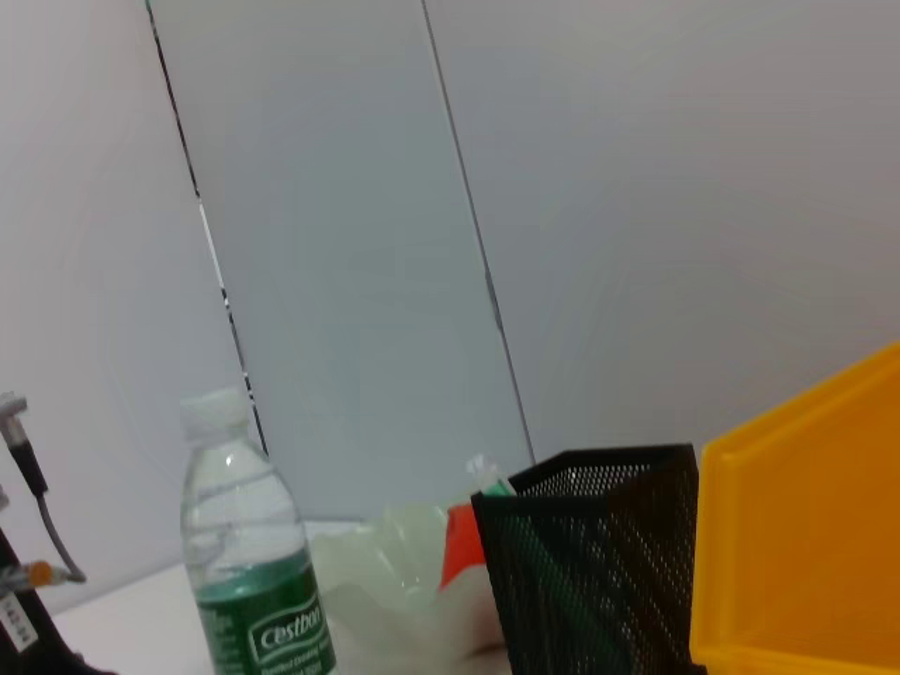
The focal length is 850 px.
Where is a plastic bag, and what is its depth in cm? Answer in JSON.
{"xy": [381, 582], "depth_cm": 57.8}
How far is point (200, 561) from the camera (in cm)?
41.4
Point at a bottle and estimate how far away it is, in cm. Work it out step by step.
Pixel: (255, 570)
Endpoints: (185, 554), (303, 526)
Size in the image = sqrt((303 - 185)^2 + (554 - 526)^2) = 121 px
Actual size ≈ 5.7 cm
Distance from the camera = focal length * actual size / size in the image = 850 * 5.7 / 121 = 40.0 cm
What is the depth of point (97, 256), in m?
0.873
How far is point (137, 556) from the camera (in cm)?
86.1
